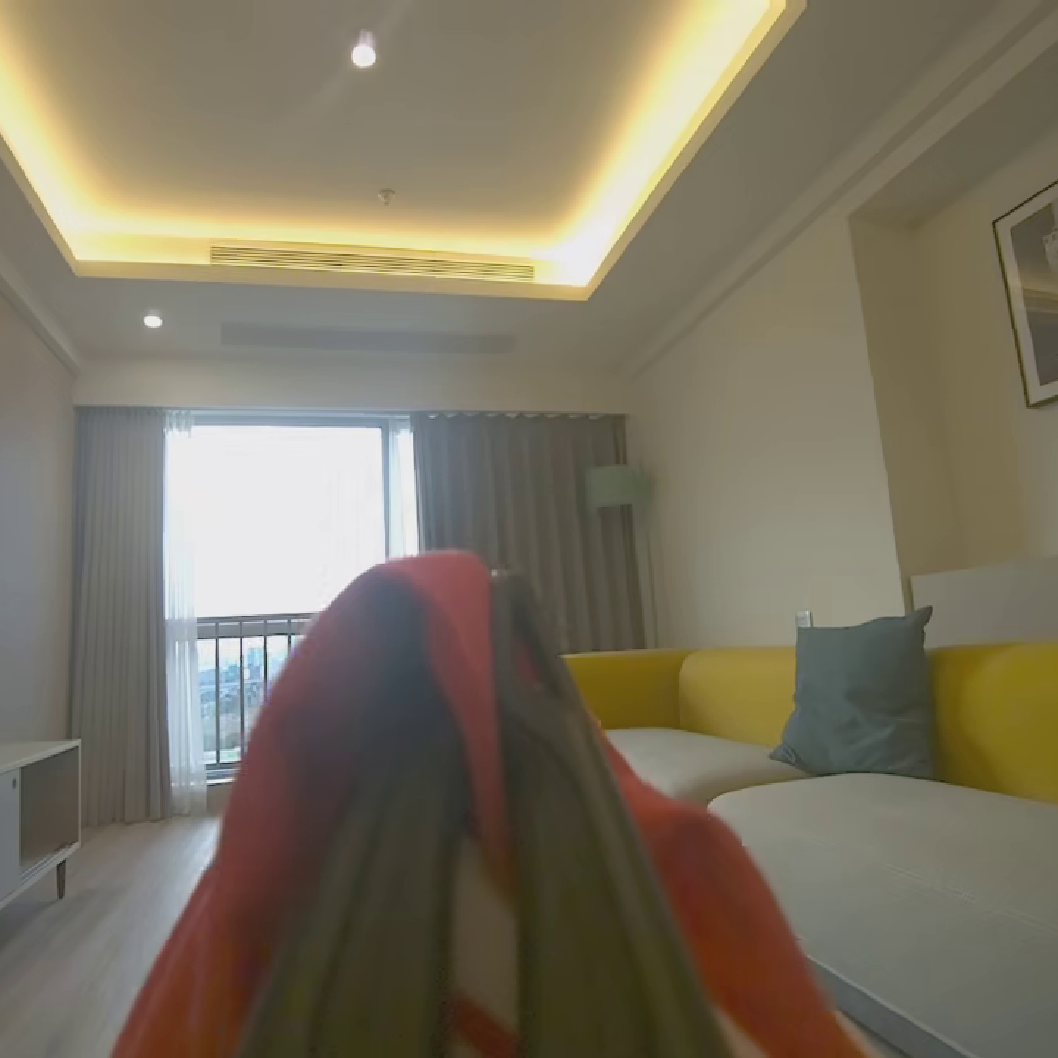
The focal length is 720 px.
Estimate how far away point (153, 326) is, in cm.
331.4
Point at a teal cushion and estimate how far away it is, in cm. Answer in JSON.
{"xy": [863, 729], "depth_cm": 175.2}
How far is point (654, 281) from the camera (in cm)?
310.0
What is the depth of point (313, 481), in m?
3.700
